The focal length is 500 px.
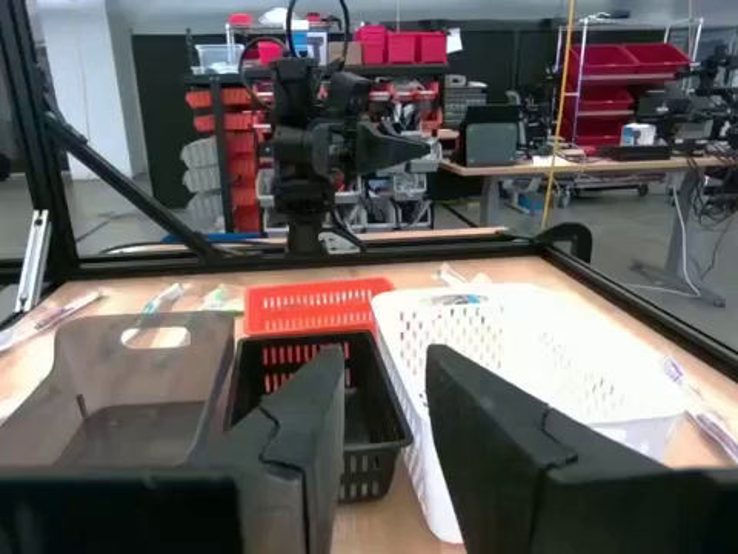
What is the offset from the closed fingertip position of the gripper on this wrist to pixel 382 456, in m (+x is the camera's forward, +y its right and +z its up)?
(0.182, 0.004, -0.086)

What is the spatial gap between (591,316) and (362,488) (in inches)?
15.32

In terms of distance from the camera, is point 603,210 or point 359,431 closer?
point 359,431

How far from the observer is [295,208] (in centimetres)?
72.4

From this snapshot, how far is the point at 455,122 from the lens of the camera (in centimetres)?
250.4

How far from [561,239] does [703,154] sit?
2.256 meters

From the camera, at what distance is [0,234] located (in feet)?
13.053

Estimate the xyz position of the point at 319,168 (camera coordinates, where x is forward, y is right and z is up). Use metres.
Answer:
(0.548, -0.056, 0.120)

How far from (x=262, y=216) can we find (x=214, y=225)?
0.513 metres

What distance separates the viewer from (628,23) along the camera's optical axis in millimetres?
4822

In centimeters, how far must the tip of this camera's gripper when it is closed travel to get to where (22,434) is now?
31.5

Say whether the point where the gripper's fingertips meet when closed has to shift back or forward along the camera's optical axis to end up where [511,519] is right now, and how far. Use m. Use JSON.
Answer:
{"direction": "back", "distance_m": 0.042}

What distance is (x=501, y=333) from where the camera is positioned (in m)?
0.448

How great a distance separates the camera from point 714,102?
3368 mm

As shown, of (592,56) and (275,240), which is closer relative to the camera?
(275,240)

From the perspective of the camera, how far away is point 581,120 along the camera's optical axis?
15.568ft

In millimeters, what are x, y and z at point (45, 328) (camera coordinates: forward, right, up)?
(555, -381, -61)

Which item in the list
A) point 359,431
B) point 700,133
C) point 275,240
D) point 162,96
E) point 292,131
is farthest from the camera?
point 162,96

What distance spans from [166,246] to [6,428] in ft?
1.788

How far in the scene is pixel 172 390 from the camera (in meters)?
0.411

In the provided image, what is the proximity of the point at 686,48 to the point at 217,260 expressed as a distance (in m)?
5.662

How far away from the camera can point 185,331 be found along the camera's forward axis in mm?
401

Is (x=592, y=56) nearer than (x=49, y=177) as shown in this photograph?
No

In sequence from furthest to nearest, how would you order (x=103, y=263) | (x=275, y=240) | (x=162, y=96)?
(x=162, y=96) > (x=275, y=240) > (x=103, y=263)

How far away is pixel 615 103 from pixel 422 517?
5.263 meters

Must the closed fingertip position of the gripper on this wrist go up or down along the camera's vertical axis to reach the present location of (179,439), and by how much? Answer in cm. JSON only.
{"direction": "down", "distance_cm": 10.6}

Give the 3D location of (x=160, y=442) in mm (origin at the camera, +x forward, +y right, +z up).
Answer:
(366, -159, -126)
